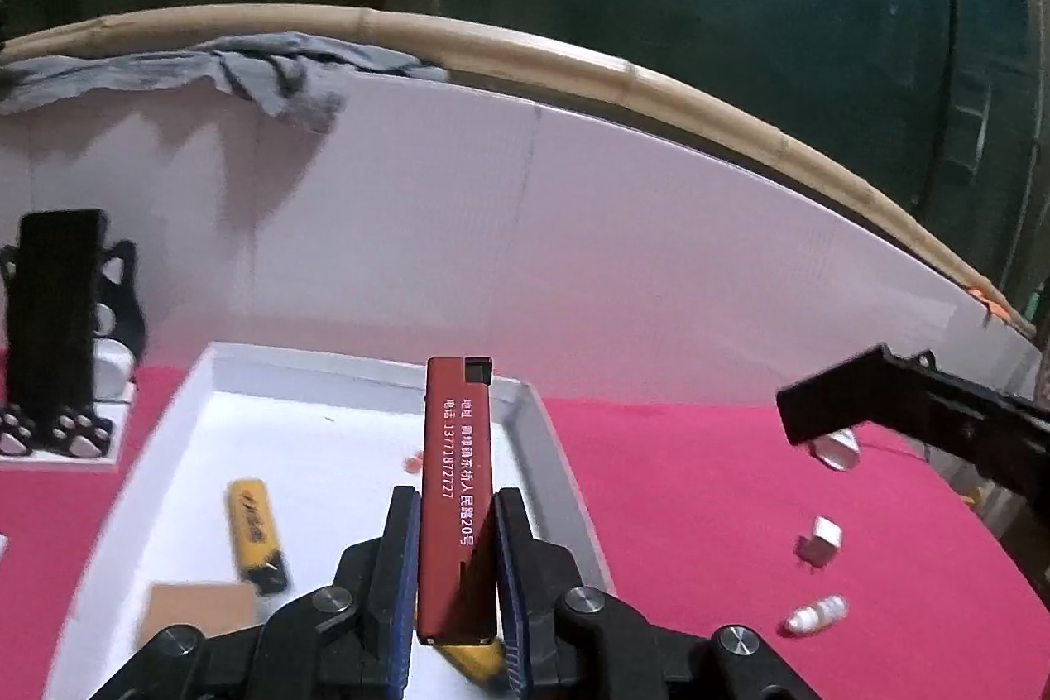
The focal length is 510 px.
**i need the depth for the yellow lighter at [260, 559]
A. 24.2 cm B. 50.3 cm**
A. 24.2 cm

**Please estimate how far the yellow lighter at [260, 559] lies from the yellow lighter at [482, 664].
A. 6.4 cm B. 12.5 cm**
B. 12.5 cm

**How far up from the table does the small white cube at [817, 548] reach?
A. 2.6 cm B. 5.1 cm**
A. 2.6 cm

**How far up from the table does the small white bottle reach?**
2.1 cm

